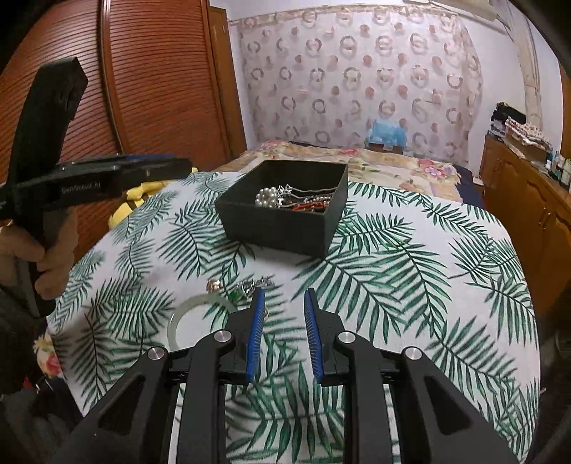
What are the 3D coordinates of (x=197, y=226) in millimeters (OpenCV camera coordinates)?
(-130, -22, 311)

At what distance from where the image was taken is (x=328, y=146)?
2.029m

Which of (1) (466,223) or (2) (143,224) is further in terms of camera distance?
(2) (143,224)

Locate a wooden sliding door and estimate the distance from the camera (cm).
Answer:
(150, 89), 73.6 cm

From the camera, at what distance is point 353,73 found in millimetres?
1466

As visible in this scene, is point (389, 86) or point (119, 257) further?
point (389, 86)

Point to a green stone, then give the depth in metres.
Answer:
(235, 295), 0.207 metres

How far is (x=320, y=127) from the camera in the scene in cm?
193.8

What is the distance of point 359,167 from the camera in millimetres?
1122

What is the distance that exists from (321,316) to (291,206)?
0.690 ft

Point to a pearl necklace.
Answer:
(268, 196)

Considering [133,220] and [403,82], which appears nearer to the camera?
[133,220]

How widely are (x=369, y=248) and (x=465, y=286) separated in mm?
119

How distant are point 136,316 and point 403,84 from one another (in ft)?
7.184

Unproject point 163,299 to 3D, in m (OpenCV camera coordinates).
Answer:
(-0.134, 0.065, 0.211)

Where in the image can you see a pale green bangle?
(175,320)

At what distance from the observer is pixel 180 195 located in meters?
0.411

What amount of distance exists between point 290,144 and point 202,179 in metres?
1.150

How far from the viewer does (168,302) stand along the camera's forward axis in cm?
20.7

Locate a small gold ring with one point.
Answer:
[213, 285]

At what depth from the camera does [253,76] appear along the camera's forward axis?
1.812 m

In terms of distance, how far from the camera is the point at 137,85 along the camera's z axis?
662 millimetres

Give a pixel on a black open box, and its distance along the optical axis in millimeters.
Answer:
(278, 228), 225 millimeters
